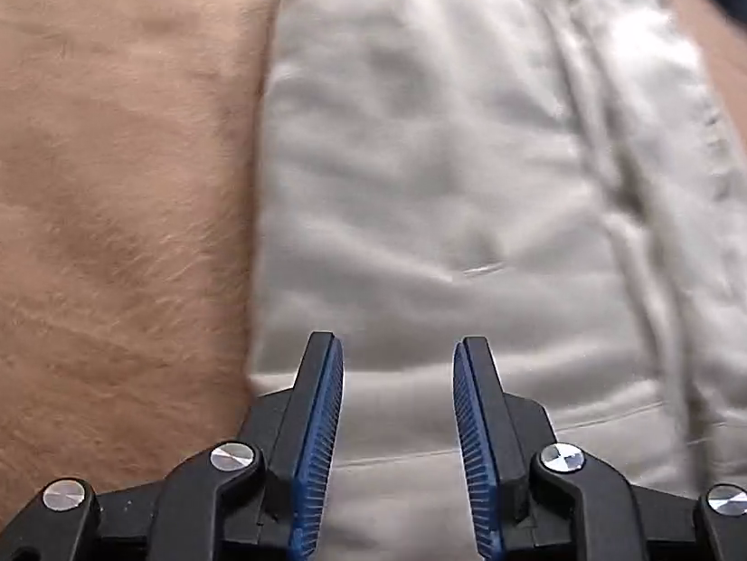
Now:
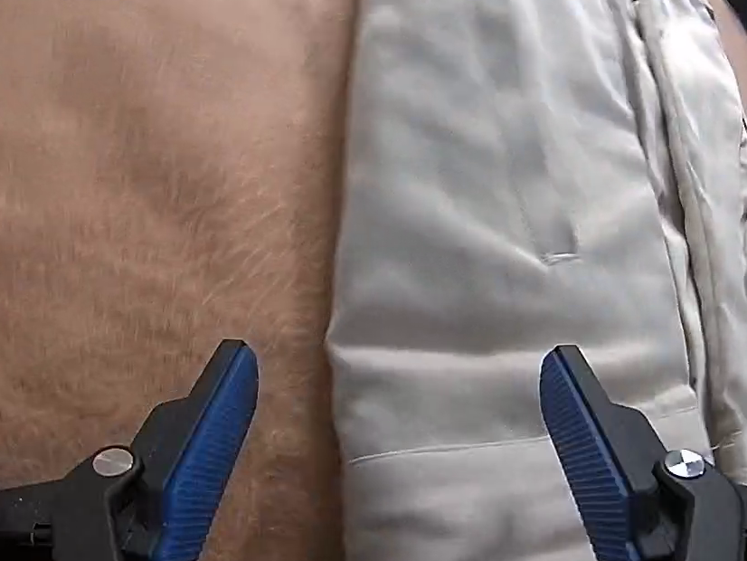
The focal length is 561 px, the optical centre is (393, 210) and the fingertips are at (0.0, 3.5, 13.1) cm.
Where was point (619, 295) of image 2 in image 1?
[556, 297]
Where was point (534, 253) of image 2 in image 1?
[450, 270]
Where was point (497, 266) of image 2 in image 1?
[408, 286]
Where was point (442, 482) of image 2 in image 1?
[357, 495]
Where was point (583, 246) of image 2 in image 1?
[509, 255]
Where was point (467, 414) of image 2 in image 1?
[382, 428]
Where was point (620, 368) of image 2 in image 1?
[560, 371]
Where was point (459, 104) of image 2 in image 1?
[357, 140]
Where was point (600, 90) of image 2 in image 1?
[526, 100]
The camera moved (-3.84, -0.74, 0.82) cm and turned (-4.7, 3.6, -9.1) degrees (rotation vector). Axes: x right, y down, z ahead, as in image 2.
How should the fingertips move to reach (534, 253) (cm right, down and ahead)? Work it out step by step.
In image 1: (450, 270)
Lens distortion: small
Without the rotation = (450, 270) rotated by (4.7, -3.6, 9.1) degrees = (408, 229)
Disparity in x = 408 − 534 = -126 px
Pixels from centre = 408 − 393 = 15 px
Depth = (focal length × move right − pixels from centre × move ahead) ÷ disparity = (561 × (-3.84) − 15 × 0.82) ÷ (-126) = (-2154.24 − 12.3) ÷ (-126) = -2166.54 ÷ (-126) = 17.2 cm
Right of the camera = (x − centre x) × depth ÷ focal length = (534 − 393) × 17.2 ÷ 561 = 4.3 cm
Down from the camera = (y − centre y) × depth ÷ focal length = (253 − 210) × 17.2 ÷ 561 = 1.3 cm
Offset = (right, down, depth) − fingertips = (4.3, 1.3, 17.2) − (0.0, 3.5, 13.1) = (4.3, -2.2, 4.1) cm
Is that point where the fingertips would close? no
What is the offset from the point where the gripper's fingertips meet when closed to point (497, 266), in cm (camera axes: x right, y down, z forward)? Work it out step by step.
In image 1: (408, 286)
Lens distortion: small
Without the rotation = (408, 286) rotated by (4.7, -3.6, 9.1) degrees = (364, 238)
Disparity in x = 364 − 497 = -133 px
Pixels from centre = 364 − 393 = -29 px
Depth = (focal length × move right − pixels from centre × move ahead) ÷ disparity = (561 × (-3.84) − (-29) × 0.82) ÷ (-133) = (-2154.24 − (-23.78)) ÷ (-133) = -2130.46 ÷ (-133) = 16.0 cm
Right of the camera = (x − centre x) × depth ÷ focal length = (497 − 393) × 16.0 ÷ 561 = 3.0 cm
Down from the camera = (y − centre y) × depth ÷ focal length = (266 − 210) × 16.0 ÷ 561 = 1.6 cm
Offset = (right, down, depth) − fingertips = (3.0, 1.6, 16.0) − (0.0, 3.5, 13.1) = (3.0, -1.9, 2.9) cm
Is that point where the fingertips would close? no
